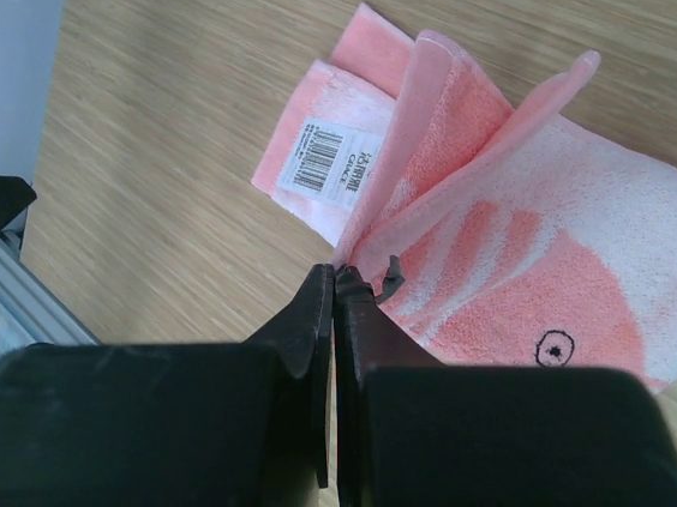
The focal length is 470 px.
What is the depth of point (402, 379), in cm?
3.3
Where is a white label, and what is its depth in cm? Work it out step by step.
Location: (330, 164)
Edges: (317, 199), (342, 125)
Apparent span = √((342 - 317)² + (199 - 125)²) = 78 px
Real span ≈ 5.1 cm
Depth = focal length × real span / apparent span = 470 × 5.1 / 78 = 30.7 cm
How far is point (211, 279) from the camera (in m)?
0.388
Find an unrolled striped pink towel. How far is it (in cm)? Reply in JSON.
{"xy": [553, 248], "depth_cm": 24.3}
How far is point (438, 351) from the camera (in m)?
0.262
